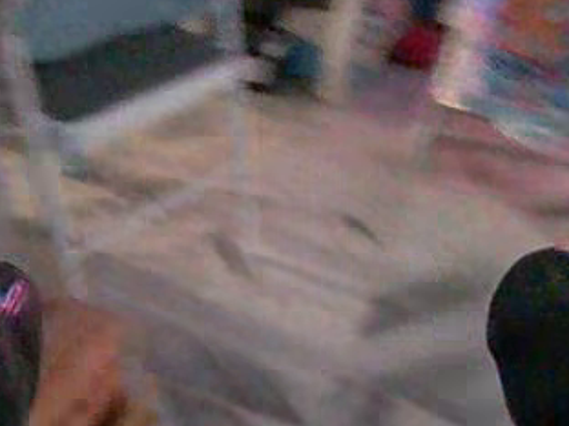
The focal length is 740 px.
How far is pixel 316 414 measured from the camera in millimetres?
1080

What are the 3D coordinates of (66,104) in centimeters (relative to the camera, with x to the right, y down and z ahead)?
(-28.6, -14.2, 96.0)

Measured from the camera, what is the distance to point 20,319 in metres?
0.09

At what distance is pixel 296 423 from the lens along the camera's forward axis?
3.472 ft

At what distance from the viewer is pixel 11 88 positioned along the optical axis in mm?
907

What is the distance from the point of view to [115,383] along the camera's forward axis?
95.0cm

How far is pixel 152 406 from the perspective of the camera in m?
1.05

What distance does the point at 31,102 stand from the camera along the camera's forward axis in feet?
3.10

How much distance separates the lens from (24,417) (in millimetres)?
91

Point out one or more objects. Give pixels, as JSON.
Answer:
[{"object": "dark seat", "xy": [152, 44]}]

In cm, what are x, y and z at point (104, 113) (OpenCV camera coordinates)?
(-23.5, -12.9, 95.9)
